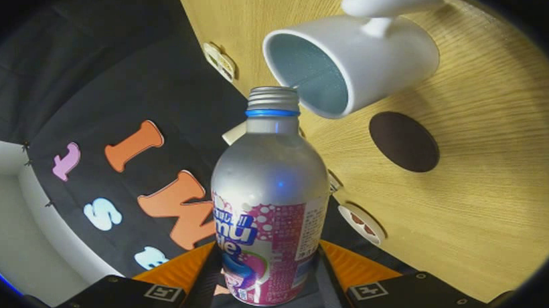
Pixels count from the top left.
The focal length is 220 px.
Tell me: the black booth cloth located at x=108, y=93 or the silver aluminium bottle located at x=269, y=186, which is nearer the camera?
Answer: In the comparison between the black booth cloth located at x=108, y=93 and the silver aluminium bottle located at x=269, y=186, the closer to the camera is the silver aluminium bottle.
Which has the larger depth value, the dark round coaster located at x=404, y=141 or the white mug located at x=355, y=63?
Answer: Measured from the camera, the farther of the dark round coaster located at x=404, y=141 and the white mug located at x=355, y=63 is the dark round coaster.
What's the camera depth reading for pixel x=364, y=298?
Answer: The camera sees pixel x=364, y=298 at a depth of 2.4 inches.
